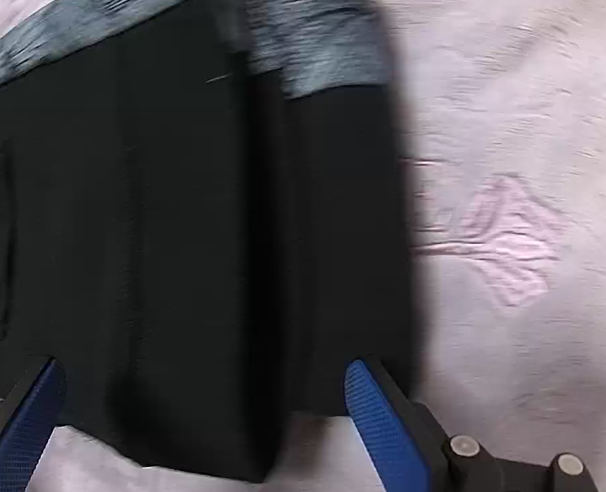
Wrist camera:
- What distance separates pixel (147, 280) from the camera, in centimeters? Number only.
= 12.8
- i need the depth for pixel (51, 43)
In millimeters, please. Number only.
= 137
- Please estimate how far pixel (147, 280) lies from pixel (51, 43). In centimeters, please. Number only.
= 11.1
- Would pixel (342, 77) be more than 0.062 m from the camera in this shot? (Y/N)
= Y
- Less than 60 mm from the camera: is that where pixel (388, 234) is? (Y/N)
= N
